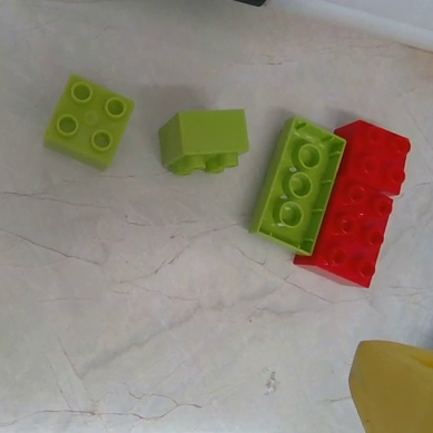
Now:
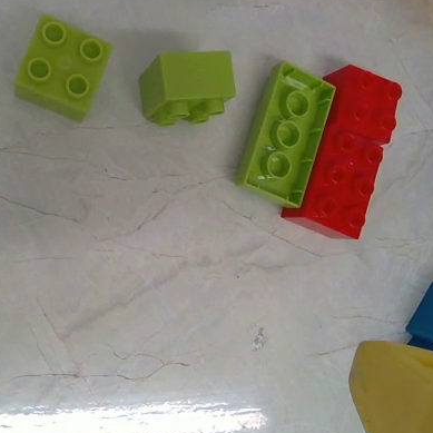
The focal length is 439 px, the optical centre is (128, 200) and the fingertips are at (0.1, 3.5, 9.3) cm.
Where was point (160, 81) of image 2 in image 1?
[178, 137]
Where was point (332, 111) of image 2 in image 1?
[342, 164]
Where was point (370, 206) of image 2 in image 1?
[381, 256]
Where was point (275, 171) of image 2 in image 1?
[287, 220]
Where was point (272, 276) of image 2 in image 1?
[284, 321]
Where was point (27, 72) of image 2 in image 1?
[56, 128]
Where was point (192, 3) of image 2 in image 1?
[209, 62]
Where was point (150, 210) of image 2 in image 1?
[167, 255]
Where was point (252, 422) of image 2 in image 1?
out of view
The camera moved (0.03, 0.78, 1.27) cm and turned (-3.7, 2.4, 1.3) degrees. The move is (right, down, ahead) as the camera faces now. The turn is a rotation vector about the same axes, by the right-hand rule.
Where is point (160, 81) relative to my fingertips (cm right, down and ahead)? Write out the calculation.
Same point in image 1: (178, 137)
Lens distortion: small
With the camera's turn undone = (178, 137) rotated by (3.7, -2.4, -1.3) degrees = (158, 107)
Disparity in y = 107 - 81 = 26 px
Pixels from centre = 107 - 200 = -93 px
Depth = (focal length * move down - pixels from centre * move ahead) / disparity = (439 * 0.78 - (-93) * 1.27) / 26 = (342.42 - (-118.11)) / 26 = 460.53 / 26 = 17.7 cm
Right of the camera = (x - centre x) * depth / focal length = (160 - 128) * 17.7 / 439 = 1.3 cm
Down from the camera = (y - centre y) * depth / focal length = (81 - 200) * 17.7 / 439 = -4.8 cm
From the fingertips = (right, down, depth) - fingertips = (1.3, -4.8, 17.7) - (0.1, 3.5, 9.3) = (1.2, -8.3, 8.4) cm
Between the fingers? no
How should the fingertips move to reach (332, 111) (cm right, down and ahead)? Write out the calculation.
Same point in image 1: (342, 164)
Lens distortion: small
With the camera's turn undone = (342, 164) rotated by (3.7, -2.4, -1.3) degrees = (320, 132)
Disparity in y = 132 - 111 = 21 px
Pixels from centre = 132 - 200 = -68 px
Depth = (focal length * move down - pixels from centre * move ahead) / disparity = (439 * 0.78 - (-68) * 1.27) / 21 = (342.42 - (-86.36)) / 21 = 428.78 / 21 = 20.4 cm
Right of the camera = (x - centre x) * depth / focal length = (332 - 128) * 20.4 / 439 = 9.5 cm
Down from the camera = (y - centre y) * depth / focal length = (111 - 200) * 20.4 / 439 = -4.1 cm
From the fingertips = (right, down, depth) - fingertips = (9.5, -4.1, 20.4) - (0.1, 3.5, 9.3) = (9.4, -7.6, 11.1) cm
Between the fingers? no
